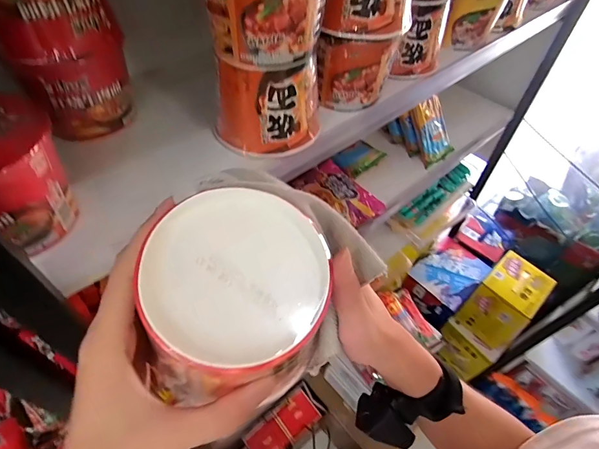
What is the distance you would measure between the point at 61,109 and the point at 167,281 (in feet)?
1.093

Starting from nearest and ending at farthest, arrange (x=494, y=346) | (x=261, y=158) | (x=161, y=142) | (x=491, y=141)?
(x=261, y=158), (x=161, y=142), (x=491, y=141), (x=494, y=346)

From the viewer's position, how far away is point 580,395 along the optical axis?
3.798 feet

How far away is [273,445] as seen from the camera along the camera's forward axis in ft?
3.934

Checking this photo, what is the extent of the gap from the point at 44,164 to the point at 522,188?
161.8 cm

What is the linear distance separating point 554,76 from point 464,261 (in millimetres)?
1066

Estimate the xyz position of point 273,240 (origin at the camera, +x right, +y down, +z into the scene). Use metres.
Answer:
(-0.016, 0.010, 0.230)

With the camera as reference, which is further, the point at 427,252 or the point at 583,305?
the point at 427,252

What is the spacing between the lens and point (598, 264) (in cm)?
129.1

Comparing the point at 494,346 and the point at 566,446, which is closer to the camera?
the point at 566,446

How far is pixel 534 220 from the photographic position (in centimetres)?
145.0

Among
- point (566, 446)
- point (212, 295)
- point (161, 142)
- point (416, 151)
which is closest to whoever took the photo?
point (212, 295)

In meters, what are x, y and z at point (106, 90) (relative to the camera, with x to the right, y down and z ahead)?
(-0.222, -0.154, 0.425)

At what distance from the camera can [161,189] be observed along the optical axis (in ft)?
1.726

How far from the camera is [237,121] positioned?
44.3 cm

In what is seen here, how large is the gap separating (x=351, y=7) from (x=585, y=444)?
482 mm

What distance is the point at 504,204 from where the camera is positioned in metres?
1.513

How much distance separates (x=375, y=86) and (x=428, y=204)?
614 mm

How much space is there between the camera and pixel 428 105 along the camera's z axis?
0.879m

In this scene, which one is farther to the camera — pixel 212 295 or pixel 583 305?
pixel 583 305

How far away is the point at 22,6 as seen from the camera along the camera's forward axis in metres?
0.334

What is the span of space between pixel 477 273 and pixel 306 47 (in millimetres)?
1214

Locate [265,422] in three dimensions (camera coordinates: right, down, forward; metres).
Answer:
(-0.111, 0.657, 1.221)
